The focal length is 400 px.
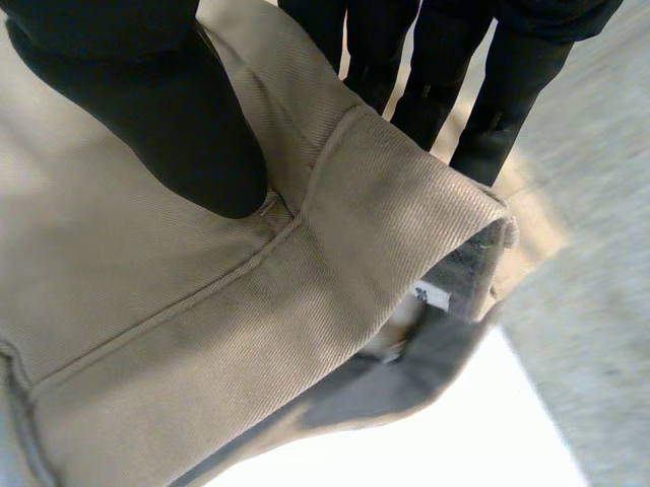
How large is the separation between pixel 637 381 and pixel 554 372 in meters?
0.098

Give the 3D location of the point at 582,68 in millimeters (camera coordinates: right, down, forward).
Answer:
(375, -247, 569)

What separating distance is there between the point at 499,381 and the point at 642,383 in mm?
221

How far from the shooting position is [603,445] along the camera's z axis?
21.94 inches

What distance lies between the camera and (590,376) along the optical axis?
0.565 m

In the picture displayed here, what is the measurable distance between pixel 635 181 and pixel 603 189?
0.118 ft

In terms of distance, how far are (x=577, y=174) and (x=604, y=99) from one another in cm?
10.6

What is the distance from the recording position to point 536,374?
1.973 feet

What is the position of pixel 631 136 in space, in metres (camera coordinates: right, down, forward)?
(0.421, -0.141, 0.539)

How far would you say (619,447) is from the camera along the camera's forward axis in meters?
0.548

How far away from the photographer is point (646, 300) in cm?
53.1

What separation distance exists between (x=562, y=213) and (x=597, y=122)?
13.5 cm

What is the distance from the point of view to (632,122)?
0.538 metres

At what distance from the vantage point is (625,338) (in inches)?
21.39

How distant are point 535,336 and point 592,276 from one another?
0.119 m

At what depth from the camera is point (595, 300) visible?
562 mm

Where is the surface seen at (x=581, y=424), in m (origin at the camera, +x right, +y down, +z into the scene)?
(0.375, 0.266, 0.571)

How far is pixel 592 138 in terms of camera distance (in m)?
0.562
